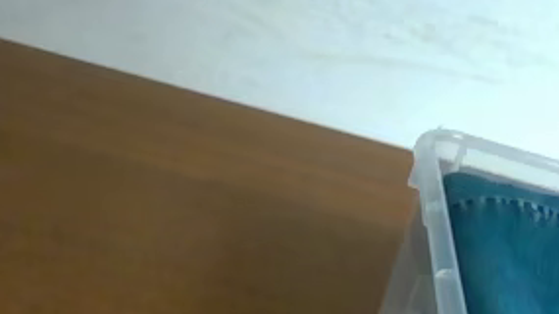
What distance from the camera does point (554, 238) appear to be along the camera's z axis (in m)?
0.306

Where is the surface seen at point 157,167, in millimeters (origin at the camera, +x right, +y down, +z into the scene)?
(-97, 9, 516)

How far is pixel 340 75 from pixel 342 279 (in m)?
0.238

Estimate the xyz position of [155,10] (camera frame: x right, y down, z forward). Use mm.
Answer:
(-115, -136, 612)

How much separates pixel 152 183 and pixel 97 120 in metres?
0.098

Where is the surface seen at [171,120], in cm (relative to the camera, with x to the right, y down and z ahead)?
(-9.7, -3.2, 58.6)

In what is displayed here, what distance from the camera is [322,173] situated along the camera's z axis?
0.569 m

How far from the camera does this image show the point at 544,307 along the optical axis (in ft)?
0.888

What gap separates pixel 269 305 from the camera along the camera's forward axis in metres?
0.412

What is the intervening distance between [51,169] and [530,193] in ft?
1.107

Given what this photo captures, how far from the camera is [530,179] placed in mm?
372

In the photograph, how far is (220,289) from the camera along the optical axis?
1.361ft

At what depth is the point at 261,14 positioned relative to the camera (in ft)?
1.971

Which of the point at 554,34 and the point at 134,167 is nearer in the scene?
the point at 134,167

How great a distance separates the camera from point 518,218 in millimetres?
310

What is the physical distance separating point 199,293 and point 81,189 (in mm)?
129

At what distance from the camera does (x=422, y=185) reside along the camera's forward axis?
0.324 meters

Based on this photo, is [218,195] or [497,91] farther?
[497,91]

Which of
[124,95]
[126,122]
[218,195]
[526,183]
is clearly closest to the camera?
[526,183]

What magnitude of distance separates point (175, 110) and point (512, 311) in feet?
1.359

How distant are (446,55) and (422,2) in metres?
0.056

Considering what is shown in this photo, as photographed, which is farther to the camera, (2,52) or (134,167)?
(2,52)

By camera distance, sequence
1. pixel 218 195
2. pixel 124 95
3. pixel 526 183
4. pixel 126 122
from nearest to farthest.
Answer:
pixel 526 183, pixel 218 195, pixel 126 122, pixel 124 95
